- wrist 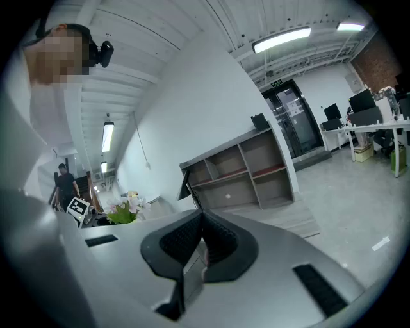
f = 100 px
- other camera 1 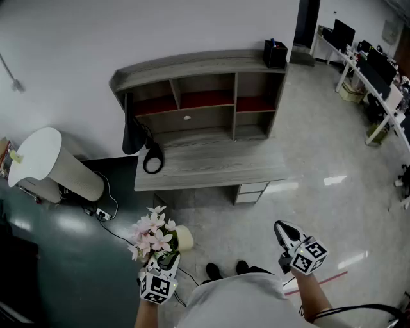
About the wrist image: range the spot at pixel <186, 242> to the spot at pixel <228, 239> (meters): 0.039
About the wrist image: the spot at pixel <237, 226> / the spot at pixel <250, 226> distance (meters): 0.012
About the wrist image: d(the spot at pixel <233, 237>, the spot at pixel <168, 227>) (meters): 0.051
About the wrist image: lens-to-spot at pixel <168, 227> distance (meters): 0.067
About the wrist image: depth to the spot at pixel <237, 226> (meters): 0.072
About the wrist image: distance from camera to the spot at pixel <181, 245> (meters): 0.069
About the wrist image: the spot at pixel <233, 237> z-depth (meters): 0.061
